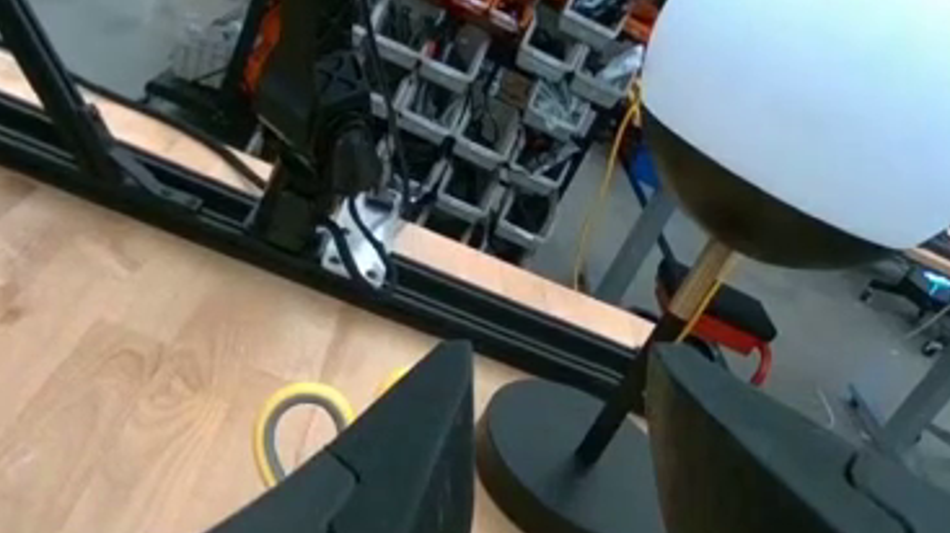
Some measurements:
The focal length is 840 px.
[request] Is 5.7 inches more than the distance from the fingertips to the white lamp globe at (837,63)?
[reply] No.
